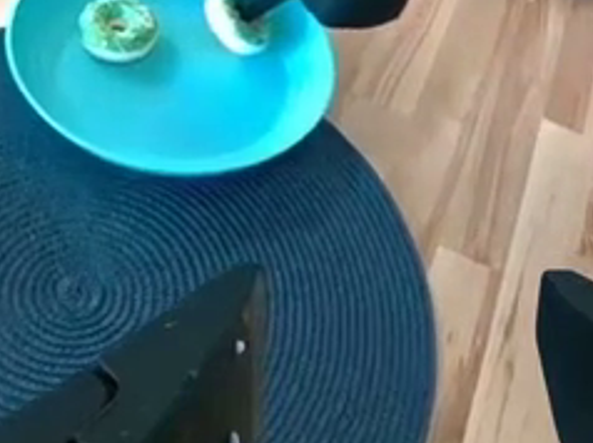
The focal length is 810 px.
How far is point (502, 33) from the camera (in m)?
0.65
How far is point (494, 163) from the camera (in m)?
0.56
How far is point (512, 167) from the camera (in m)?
0.56
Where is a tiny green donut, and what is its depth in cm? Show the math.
Position in the image: (120, 28)
Edge pixels: (80, 28), (158, 28)
Apparent span = 158 − 80 = 78 px
True span ≈ 4.8 cm
Distance = focal length × true span ÷ apparent span = 810 × 4.8 ÷ 78 = 49.8 cm
